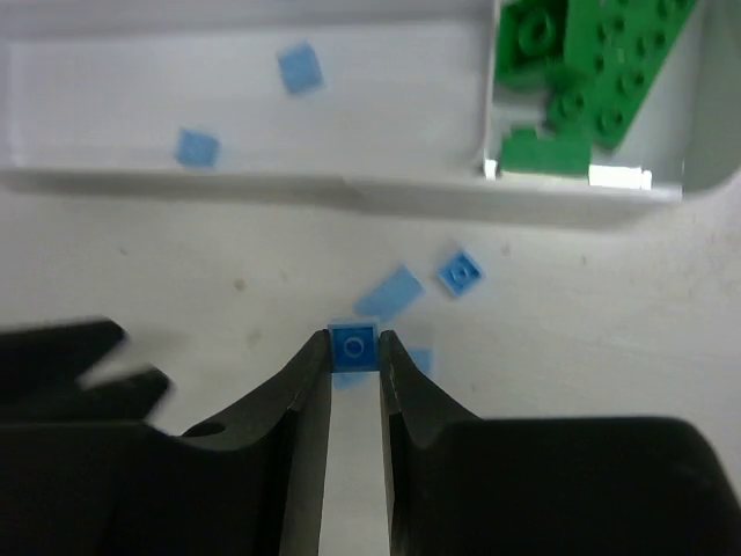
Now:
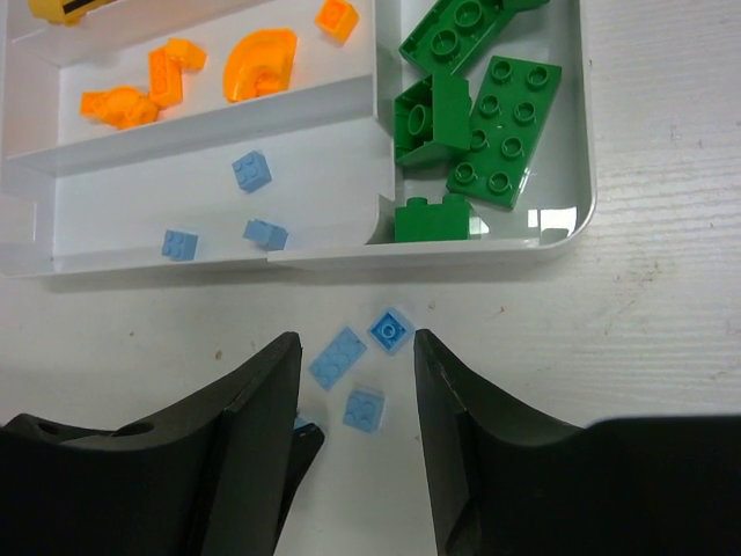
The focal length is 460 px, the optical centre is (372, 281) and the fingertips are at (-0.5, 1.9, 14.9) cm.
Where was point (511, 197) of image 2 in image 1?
[619, 139]
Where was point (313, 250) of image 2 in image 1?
[388, 174]
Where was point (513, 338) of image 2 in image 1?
[591, 292]
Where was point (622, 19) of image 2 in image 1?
out of view
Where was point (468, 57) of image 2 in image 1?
out of view
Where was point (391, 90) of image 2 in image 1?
out of view
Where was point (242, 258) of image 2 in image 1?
[287, 175]
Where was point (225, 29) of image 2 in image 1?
out of view
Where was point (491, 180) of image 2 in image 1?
[603, 116]
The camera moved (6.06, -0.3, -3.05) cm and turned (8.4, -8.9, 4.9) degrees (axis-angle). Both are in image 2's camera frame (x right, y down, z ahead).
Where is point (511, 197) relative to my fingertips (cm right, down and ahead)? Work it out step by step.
Match in image 1: (619, 139)
Lens distortion: small
Without the rotation = (619, 139) rotated by (-8.4, 8.9, -4.9) degrees = (696, 175)
Shift in x = 696 - 511 = 185 px
Pixels from centre = 696 - 372 = 324 px
Depth = (focal length * move right - pixels from centre * move ahead) / shift = (460 * 6.06 - 324 * (-3.05)) / 185 = (2787.6 - (-988.2)) / 185 = 3775.8 / 185 = 20.4 cm
Right of the camera = (x - centre x) * depth / focal length = (511 - 372) * 20.4 / 460 = 6.2 cm
Down from the camera = (y - centre y) * depth / focal length = (197 - 281) * 20.4 / 460 = -3.7 cm
Offset = (right, down, depth) - fingertips = (6.2, -3.7, 20.4) - (-0.5, 1.9, 14.9) = (6.7, -5.6, 5.5) cm
Between the fingers? no
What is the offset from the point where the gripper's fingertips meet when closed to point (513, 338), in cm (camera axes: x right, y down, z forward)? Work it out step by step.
Match in image 1: (591, 292)
Lens distortion: small
Without the rotation = (591, 292) rotated by (-8.4, 8.9, -4.9) degrees = (693, 340)
Shift in x = 693 - 513 = 180 px
Pixels from centre = 693 - 372 = 321 px
Depth = (focal length * move right - pixels from centre * move ahead) / shift = (460 * 6.06 - 321 * (-3.05)) / 180 = (2787.6 - (-979.05)) / 180 = 3766.65 / 180 = 20.9 cm
Right of the camera = (x - centre x) * depth / focal length = (513 - 372) * 20.9 / 460 = 6.4 cm
Down from the camera = (y - centre y) * depth / focal length = (338 - 281) * 20.9 / 460 = 2.6 cm
Offset = (right, down, depth) - fingertips = (6.4, 2.6, 20.9) - (-0.5, 1.9, 14.9) = (6.9, 0.7, 6.0) cm
Between the fingers? no
